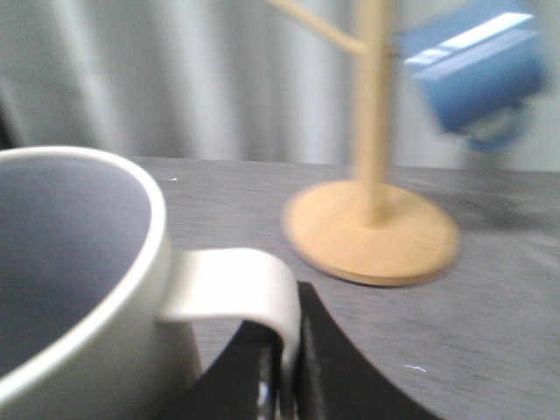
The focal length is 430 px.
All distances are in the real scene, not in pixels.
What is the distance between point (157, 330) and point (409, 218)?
0.293m

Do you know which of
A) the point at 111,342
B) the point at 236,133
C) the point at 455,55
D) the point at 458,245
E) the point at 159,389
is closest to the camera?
the point at 111,342

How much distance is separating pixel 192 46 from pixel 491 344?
1.263 feet

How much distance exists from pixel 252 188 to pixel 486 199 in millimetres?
220

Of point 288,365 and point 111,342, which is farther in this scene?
point 288,365

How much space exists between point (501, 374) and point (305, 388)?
19.8 cm

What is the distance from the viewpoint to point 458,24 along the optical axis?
249 mm

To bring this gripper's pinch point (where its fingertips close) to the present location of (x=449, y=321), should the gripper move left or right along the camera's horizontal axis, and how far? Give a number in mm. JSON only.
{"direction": "right", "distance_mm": 101}

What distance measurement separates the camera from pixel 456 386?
0.227 metres

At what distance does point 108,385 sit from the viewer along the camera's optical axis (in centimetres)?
6.9

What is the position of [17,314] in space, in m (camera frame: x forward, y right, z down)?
(0.114, -0.071, 0.030)

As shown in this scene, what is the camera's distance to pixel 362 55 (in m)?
0.269

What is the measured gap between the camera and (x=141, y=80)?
0.473 metres

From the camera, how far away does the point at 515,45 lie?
0.773 feet

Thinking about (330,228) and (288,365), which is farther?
(330,228)

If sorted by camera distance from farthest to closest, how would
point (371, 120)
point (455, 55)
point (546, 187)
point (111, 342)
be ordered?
point (546, 187), point (371, 120), point (455, 55), point (111, 342)

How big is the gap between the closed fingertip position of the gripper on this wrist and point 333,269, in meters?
0.187

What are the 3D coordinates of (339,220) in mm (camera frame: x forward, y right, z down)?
(347, 46, 16)

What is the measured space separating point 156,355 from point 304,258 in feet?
0.819

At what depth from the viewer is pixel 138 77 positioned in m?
0.472

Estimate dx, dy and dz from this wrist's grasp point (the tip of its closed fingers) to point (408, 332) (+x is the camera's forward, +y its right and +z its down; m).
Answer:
(0.143, 0.074, 0.048)

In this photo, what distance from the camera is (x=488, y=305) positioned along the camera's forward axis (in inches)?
10.87

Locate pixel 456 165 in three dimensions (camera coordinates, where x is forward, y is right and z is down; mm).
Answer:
(452, 181, -37)

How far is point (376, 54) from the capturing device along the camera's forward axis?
265mm

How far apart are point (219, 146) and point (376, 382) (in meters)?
0.452

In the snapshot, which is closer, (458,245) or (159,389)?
(159,389)

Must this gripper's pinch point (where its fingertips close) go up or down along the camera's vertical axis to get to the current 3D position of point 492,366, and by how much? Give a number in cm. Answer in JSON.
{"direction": "down", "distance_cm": 5.8}
